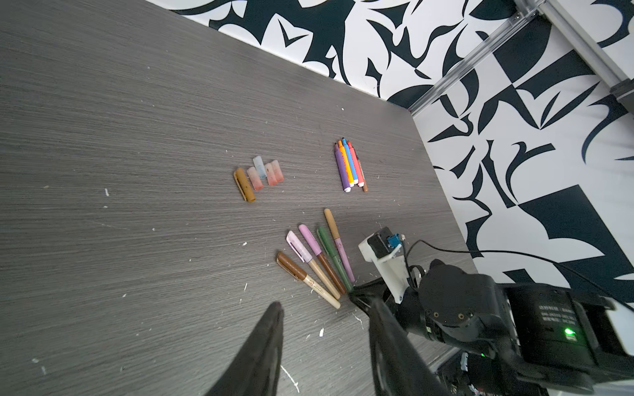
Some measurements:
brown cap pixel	[245, 185]
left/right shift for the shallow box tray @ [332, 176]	Not in view.
